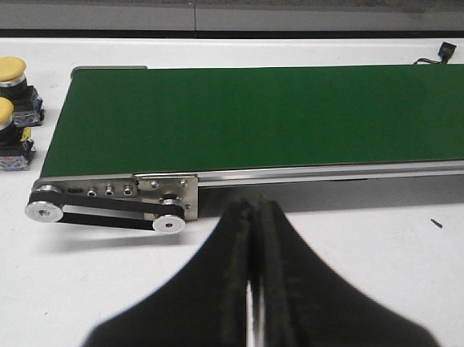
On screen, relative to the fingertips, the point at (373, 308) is lower.
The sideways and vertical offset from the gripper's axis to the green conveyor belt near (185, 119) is 6.1 centimeters left and 4.6 centimeters down.
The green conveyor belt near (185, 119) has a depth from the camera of 38.8 centimeters.
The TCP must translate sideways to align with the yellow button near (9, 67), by 24.8 centimeters left.
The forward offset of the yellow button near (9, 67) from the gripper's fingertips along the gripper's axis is 32.2 centimeters.
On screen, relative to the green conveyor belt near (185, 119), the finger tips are lower.
